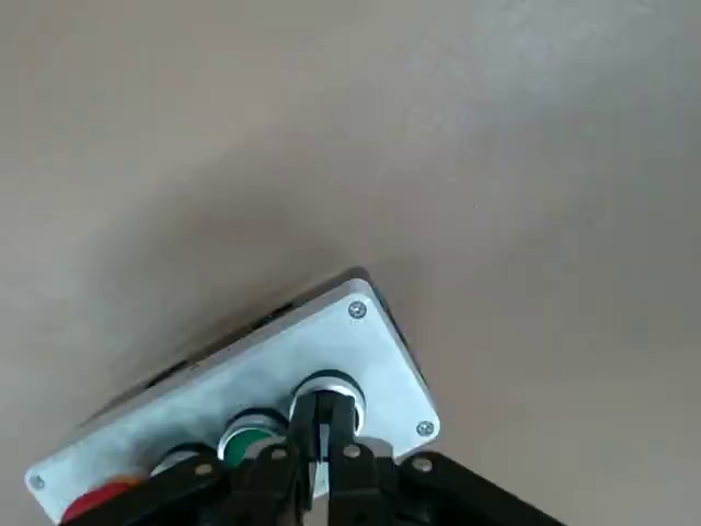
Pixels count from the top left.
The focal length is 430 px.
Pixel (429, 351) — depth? About 0.235 m.
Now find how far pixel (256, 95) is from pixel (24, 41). About 0.121 m.
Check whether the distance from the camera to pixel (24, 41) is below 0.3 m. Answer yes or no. Yes.
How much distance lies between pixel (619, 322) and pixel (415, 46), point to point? About 0.183 m.
